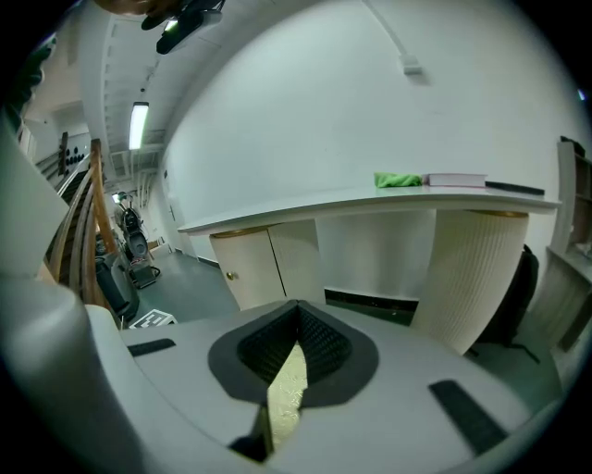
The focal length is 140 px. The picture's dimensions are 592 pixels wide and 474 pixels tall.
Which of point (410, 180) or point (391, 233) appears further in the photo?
point (391, 233)

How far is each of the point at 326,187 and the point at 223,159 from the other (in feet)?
3.111

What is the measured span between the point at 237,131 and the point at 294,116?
1.659 ft

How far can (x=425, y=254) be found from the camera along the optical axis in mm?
563

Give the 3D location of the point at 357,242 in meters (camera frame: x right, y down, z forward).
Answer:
(0.330, 0.040, 0.739)

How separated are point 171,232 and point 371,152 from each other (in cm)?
423.0

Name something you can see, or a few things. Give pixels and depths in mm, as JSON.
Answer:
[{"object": "green rag", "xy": [397, 180], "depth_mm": 301}]

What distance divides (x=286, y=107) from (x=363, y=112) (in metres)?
0.434

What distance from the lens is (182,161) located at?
58.26 inches

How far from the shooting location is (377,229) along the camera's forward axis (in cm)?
66.0

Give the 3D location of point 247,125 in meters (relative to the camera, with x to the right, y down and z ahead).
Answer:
(-0.354, -0.772, 0.812)

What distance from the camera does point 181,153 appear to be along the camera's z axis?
56.52 inches

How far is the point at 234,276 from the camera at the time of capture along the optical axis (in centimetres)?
38.1

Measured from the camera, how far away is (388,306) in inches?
29.48

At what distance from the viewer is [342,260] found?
2.707 feet

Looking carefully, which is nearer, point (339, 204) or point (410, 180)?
point (339, 204)

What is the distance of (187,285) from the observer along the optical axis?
156.4 cm

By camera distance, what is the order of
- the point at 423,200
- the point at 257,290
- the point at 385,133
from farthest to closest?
the point at 385,133 → the point at 257,290 → the point at 423,200
